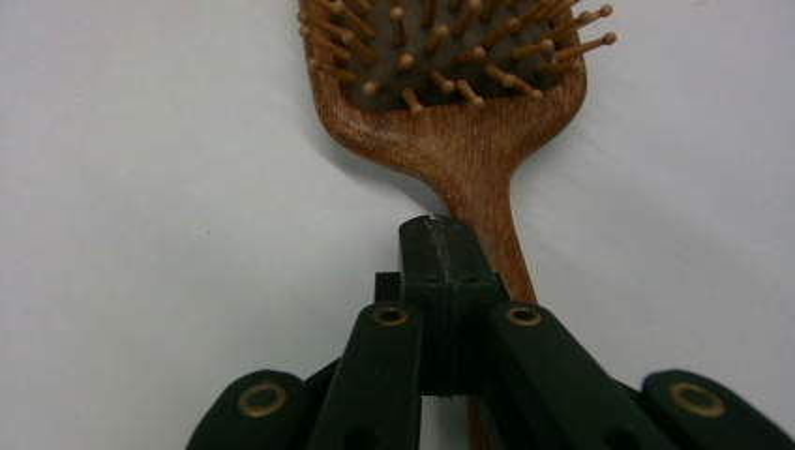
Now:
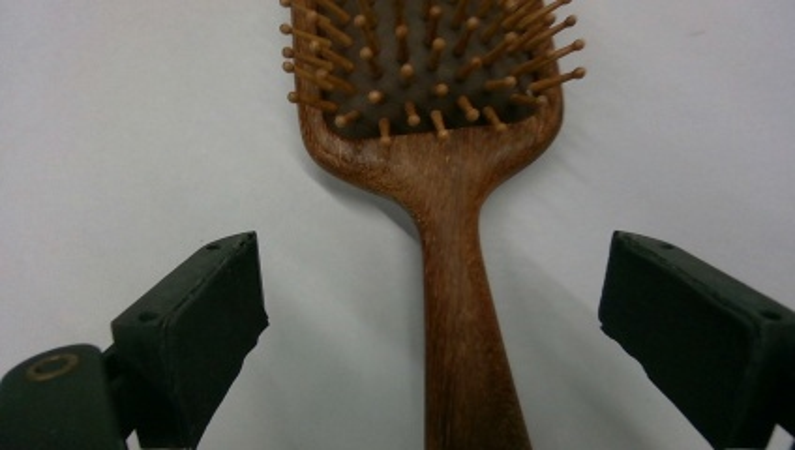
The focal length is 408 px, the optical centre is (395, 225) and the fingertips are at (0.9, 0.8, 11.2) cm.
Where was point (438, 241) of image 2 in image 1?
[471, 217]
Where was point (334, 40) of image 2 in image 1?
[354, 4]
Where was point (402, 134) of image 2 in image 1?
[426, 105]
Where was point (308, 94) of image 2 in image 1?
[325, 62]
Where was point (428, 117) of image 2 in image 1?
[456, 86]
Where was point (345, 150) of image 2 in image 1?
[367, 124]
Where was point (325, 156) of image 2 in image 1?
[345, 131]
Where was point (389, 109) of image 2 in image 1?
[411, 79]
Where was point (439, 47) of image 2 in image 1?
[474, 7]
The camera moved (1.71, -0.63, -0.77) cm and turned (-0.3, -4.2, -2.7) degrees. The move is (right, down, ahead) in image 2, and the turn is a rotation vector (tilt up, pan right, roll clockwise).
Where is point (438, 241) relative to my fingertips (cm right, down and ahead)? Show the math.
Match in image 1: (471, 217)
Lens distortion: small
Corrected for the turn = (471, 217) rotated by (0.3, 4.2, 2.7) degrees = (503, 219)
Parallax in x = 503 - 438 = 65 px
Pixels from centre = 503 - 395 = 108 px
Depth = (focal length × move right - pixels from centre × move ahead) / parallax = (408 × 1.71 - 108 × (-0.77)) / 65 = (697.68 - (-83.16)) / 65 = 780.84 / 65 = 12.0 cm
Right of the camera = (x - centre x) × depth / focal length = (438 - 395) × 12.0 / 408 = 1.3 cm
Down from the camera = (y - centre y) × depth / focal length = (241 - 225) × 12.0 / 408 = 0.5 cm
Offset = (right, down, depth) - fingertips = (1.3, 0.5, 12.0) - (0.9, 0.8, 11.2) = (0.4, -0.3, 0.8) cm
Would closing now pinch that exact spot? maybe
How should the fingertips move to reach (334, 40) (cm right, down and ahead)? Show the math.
Match in image 1: (354, 4)
Lens distortion: small
Corrected for the turn = (354, 4) rotated by (0.3, 4.2, 2.7) degrees = (394, 1)
Parallax in x = 394 - 334 = 60 px
Pixels from centre = 394 - 395 = -1 px
Depth = (focal length × move right - pixels from centre × move ahead) / parallax = (408 × 1.71 - (-1) × (-0.77)) / 60 = (697.68 - 0.77) / 60 = 696.91 / 60 = 11.6 cm
Right of the camera = (x - centre x) × depth / focal length = (334 - 395) × 11.6 / 408 = -1.7 cm
Down from the camera = (y - centre y) × depth / focal length = (40 - 225) × 11.6 / 408 = -5.3 cm
Offset = (right, down, depth) - fingertips = (-1.7, -5.3, 11.6) - (0.9, 0.8, 11.2) = (-2.6, -6.1, 0.4) cm
Would closing now pinch that exact spot? no
